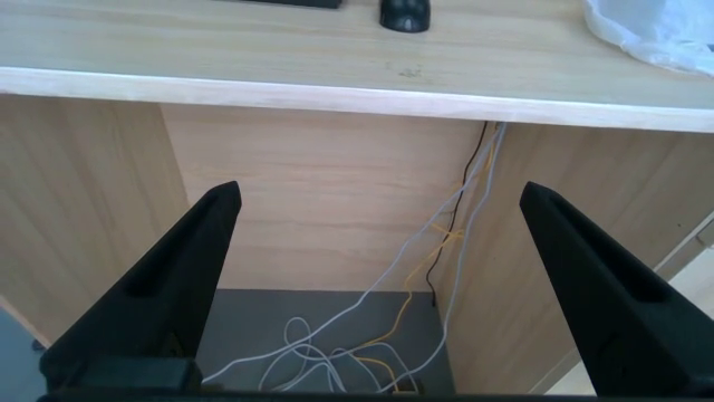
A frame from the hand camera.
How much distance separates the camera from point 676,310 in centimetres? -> 8.2 centimeters
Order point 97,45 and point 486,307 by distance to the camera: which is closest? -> Point 97,45
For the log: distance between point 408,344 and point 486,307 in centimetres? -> 34.1 centimeters
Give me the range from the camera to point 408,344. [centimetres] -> 113.9 centimeters
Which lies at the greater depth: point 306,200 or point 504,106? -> Point 306,200
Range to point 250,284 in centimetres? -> 120.9 centimeters
